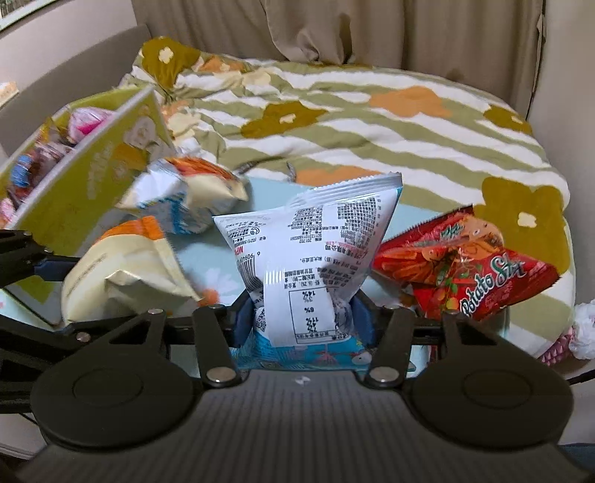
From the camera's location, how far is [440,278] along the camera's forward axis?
16.3 centimetres

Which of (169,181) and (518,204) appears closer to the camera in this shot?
(169,181)

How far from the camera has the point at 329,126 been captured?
691mm

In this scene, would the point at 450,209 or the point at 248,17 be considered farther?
the point at 248,17

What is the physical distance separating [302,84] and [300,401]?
1069 mm

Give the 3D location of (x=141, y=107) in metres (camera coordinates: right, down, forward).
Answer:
(-0.197, -0.153, 0.276)

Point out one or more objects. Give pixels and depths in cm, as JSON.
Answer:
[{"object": "white-and-blue packet", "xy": [312, 252], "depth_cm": 11.0}]

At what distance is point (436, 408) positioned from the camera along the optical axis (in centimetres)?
4.3

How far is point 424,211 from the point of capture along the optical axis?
0.269 m

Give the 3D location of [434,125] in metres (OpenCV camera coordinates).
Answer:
(0.383, -0.305, 0.689)

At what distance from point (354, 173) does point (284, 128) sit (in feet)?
0.898

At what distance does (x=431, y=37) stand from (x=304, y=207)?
1.284 m

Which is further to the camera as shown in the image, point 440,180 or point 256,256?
point 440,180

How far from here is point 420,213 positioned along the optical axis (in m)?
0.269

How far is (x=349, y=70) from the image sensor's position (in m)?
0.947

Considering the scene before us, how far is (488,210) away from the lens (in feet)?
1.594

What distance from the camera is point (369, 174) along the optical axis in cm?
59.3

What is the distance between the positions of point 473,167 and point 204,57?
117.1 cm
